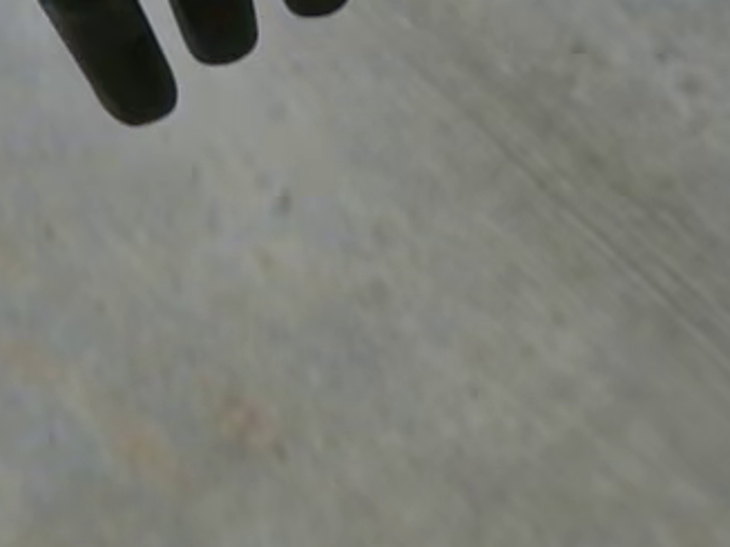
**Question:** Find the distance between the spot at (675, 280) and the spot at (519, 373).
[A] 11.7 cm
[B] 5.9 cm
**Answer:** [A] 11.7 cm

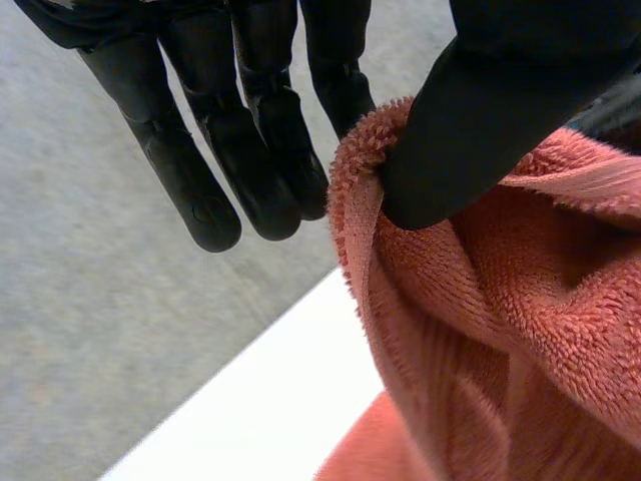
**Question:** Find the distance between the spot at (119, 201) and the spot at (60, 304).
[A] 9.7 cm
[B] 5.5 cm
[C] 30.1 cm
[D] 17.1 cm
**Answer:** [D] 17.1 cm

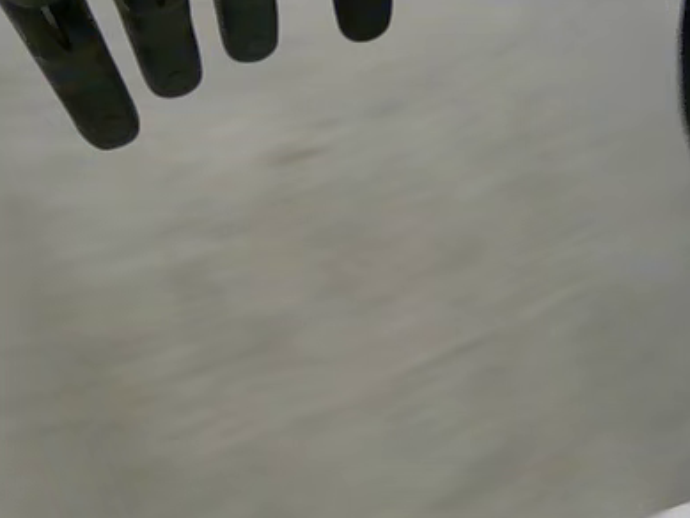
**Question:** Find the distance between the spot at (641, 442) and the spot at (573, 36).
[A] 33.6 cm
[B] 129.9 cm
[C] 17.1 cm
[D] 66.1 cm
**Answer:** [D] 66.1 cm

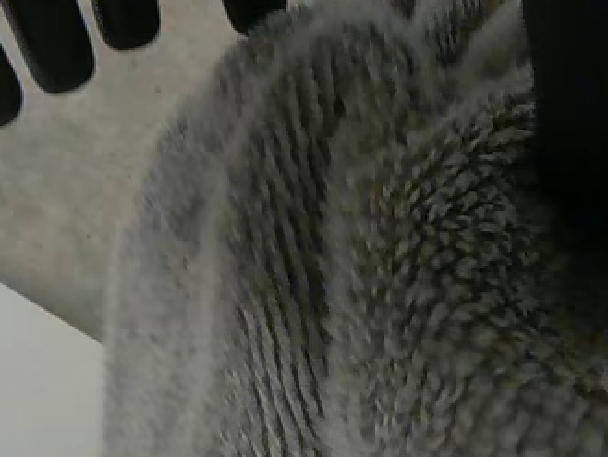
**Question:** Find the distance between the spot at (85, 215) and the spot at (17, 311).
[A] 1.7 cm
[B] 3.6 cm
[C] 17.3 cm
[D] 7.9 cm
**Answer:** [D] 7.9 cm

